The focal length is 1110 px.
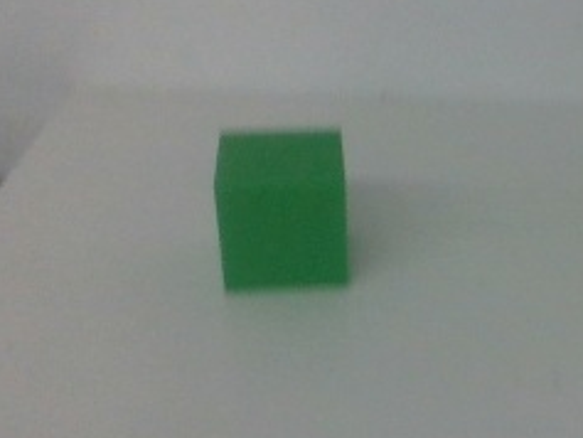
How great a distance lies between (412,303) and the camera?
0.44 meters

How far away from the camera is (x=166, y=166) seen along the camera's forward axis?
562 mm

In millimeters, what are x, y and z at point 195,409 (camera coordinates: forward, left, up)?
(397, 33, -66)

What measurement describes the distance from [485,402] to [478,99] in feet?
0.89

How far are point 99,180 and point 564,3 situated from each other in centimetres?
26.0

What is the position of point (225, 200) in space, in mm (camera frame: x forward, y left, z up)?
(440, 25, 7)

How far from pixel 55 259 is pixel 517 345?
19.9 cm

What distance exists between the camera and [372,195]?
52.4 cm

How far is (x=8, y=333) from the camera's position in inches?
17.53

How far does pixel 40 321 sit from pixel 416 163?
7.68 inches

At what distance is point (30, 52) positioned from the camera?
25.79 inches

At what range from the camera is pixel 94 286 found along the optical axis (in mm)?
471

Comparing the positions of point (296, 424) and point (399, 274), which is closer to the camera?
point (296, 424)

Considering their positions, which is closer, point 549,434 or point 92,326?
point 549,434

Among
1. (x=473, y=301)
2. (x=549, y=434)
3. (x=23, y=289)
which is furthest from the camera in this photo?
(x=23, y=289)

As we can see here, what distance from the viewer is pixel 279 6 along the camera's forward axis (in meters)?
0.62

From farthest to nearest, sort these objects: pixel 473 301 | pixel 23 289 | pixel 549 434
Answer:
pixel 23 289
pixel 473 301
pixel 549 434

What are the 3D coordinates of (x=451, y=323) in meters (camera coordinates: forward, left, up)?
(0.429, -0.061, -0.041)

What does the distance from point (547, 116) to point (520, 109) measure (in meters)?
0.02

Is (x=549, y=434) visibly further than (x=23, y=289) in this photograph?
No

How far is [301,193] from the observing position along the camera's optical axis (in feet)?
1.43

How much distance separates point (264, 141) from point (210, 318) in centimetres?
7.8

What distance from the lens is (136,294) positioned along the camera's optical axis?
463 mm
